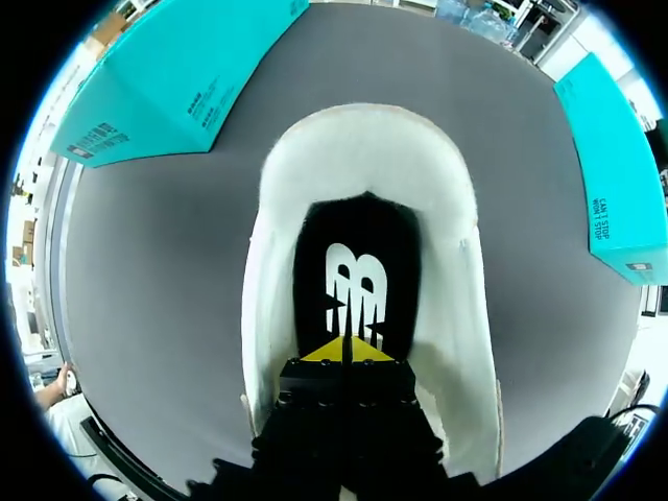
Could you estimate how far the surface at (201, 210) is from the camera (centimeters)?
Around 14.9 cm
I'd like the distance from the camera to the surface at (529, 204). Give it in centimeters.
Around 14.8 cm
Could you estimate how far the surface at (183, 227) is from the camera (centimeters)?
Around 14.8 cm
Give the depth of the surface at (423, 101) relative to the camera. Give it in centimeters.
Around 15.0 cm
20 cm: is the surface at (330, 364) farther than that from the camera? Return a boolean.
False
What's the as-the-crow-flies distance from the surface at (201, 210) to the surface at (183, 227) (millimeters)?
Around 25 mm
